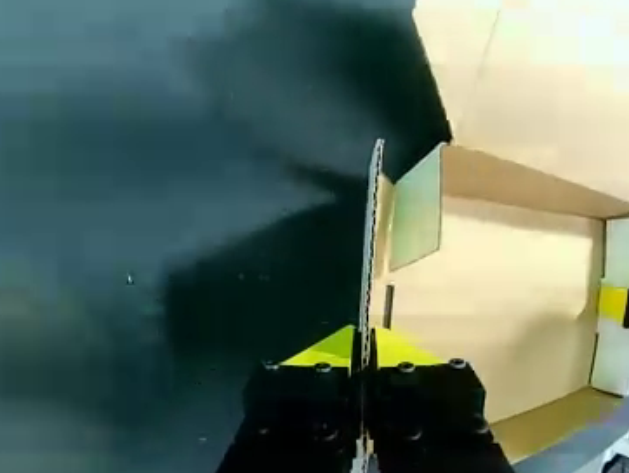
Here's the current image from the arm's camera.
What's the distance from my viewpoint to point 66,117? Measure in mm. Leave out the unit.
121
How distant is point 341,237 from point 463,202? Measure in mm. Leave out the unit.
67
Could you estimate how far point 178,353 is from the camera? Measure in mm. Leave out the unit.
138
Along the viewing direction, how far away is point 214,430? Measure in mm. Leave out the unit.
141
